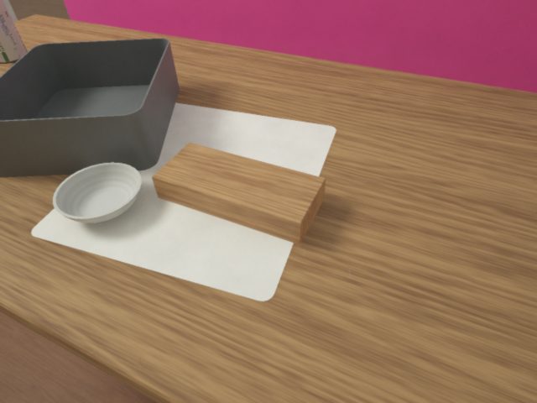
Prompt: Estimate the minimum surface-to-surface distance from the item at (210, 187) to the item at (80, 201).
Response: 0.5 inches

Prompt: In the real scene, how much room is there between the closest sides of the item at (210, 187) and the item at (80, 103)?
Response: 1.7 inches

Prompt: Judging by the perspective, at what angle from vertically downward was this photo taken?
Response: 47°

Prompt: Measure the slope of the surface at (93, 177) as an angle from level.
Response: 55°

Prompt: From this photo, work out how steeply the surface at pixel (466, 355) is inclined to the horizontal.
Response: 0°

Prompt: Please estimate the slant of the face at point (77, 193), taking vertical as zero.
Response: 45°

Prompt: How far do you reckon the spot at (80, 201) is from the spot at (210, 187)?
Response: 6.1 inches

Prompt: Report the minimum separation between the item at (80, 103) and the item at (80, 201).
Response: 0.6 inches

